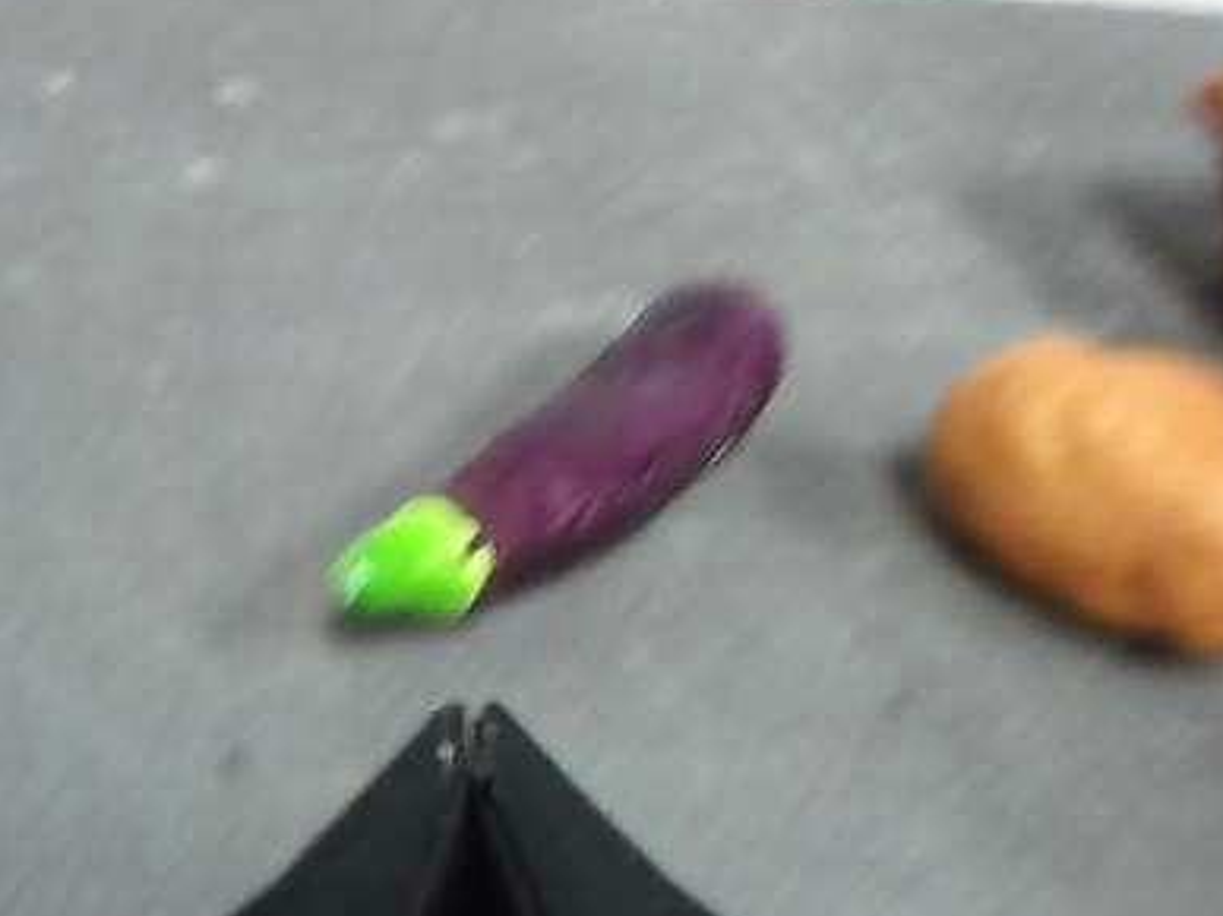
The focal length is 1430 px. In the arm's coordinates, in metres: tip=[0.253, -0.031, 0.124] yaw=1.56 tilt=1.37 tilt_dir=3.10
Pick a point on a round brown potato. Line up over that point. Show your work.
Round brown potato: at (1129, 478)
Spot straight below the gripper: below the image
Gap right in the image ≈ 0.154 m
Gap up in the image ≈ 0.169 m
Image right, in the arm's axes = (cos(yaw), sin(yaw)) = (cos(1.56), sin(1.56)) = (0.011, 1.000)
Image up, in the arm's axes = (-sin(yaw), cos(yaw)) = (-1.000, 0.011)
Move = gap right * image right + gap up * image up = 0.154 * (0.011, 1.000) + 0.169 * (-1.000, 0.011) = (-0.167, 0.156) m
Goal = tip + move = (0.253, -0.031) + (-0.167, 0.156) = (0.086, 0.125) m
Length of the move = sqrt((-0.167)^2 + 0.156^2) = 0.229 m
Lined up before moving (within 0.02 m)? 0.229 >= 0.02, so no
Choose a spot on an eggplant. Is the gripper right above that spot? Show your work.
Eggplant: at (576, 475)
Spot straight below the gripper: below the image
Gap right in the image ≈ 0.034 m
Gap up in the image ≈ 0.172 m
Image right, in the arm's axes = (cos(yaw), sin(yaw)) = (cos(1.56), sin(1.56)) = (0.011, 1.000)
Image up, in the arm's axes = (-sin(yaw), cos(yaw)) = (-1.000, 0.011)
Move = gap right * image right + gap up * image up = 0.034 * (0.011, 1.000) + 0.172 * (-1.000, 0.011) = (-0.172, 0.036) m
Goal = tip + move = (0.253, -0.031) + (-0.172, 0.036) = (0.081, 0.005) m
Length of the move = sqrt((-0.172)^2 + 0.036^2) = 0.176 m
Lined up (within 0.02 m)? 0.176 >= 0.02, so no
